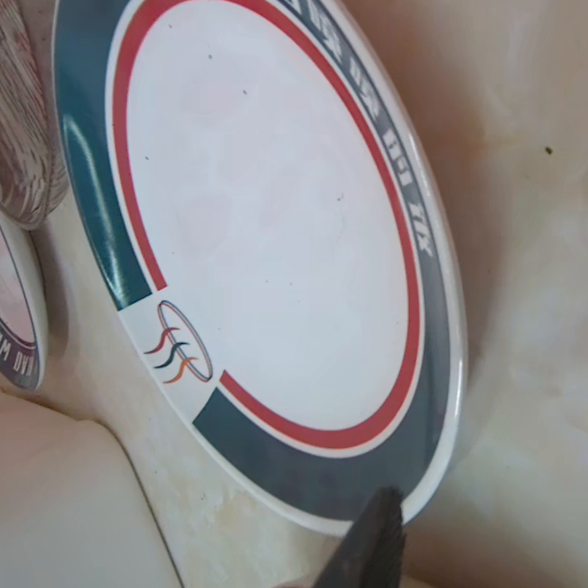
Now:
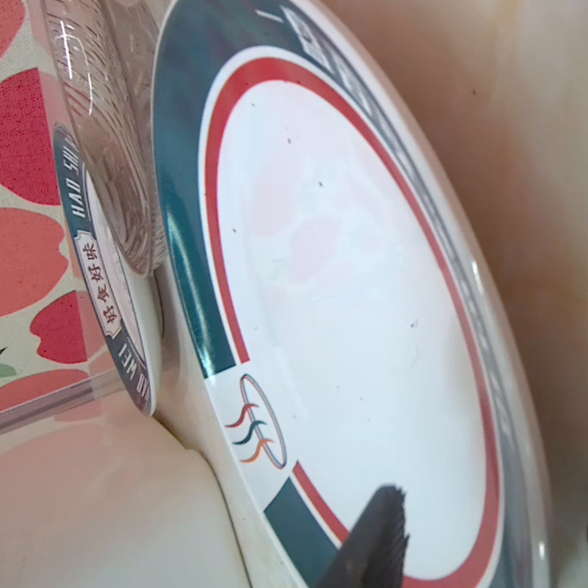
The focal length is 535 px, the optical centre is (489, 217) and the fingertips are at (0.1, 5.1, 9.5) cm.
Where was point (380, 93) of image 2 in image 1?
out of view
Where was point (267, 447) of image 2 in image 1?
[191, 365]
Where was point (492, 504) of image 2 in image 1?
[415, 326]
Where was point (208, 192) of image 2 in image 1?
[116, 122]
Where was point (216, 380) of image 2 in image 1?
[131, 311]
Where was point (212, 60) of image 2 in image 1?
out of view
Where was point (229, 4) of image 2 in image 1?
out of view
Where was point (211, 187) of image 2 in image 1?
[120, 116]
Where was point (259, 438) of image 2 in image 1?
[182, 358]
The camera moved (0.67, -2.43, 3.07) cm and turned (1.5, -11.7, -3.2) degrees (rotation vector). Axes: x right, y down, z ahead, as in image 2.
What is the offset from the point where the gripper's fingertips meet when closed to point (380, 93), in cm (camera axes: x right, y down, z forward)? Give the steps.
Same point in image 1: out of view, so can't triangulate
Depth ≈ 8.2 cm
Right of the camera = (x - centre x) × depth / focal length = (380 - 489) × 8.2 / 535 = -1.7 cm
Down from the camera = (y - centre y) × depth / focal length = (93 - 217) × 8.2 / 535 = -1.9 cm
From the fingertips = (right, down, depth) - fingertips = (-1.7, -1.9, 8.2) - (0.1, 5.1, 9.5) = (-1.8, -7.0, -1.3) cm
Between the fingers? no
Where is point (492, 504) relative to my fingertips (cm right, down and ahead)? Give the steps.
Same point in image 1: (415, 326)
Lens distortion: small
Without the rotation = (415, 326) rotated by (-1.5, 11.7, 3.2) degrees = (518, 338)
Shift in y = 338 - 504 = -166 px
Pixels from centre = 338 - 217 = 121 px
Depth = (focal length × move down - pixels from centre × move ahead) / shift = (535 × (-2.43) - 121 × 3.07) / (-166) = (-1300.05 - 371.47) / (-166) = -1671.52 / (-166) = 10.1 cm
Right of the camera ≈ 0.1 cm
Down from the camera ≈ 5.1 cm
From the fingertips = (right, down, depth) - fingertips = (0.1, 5.1, 10.1) - (0.1, 5.1, 9.5) = (0.0, 0.0, 0.6) cm
Between the fingers? maybe
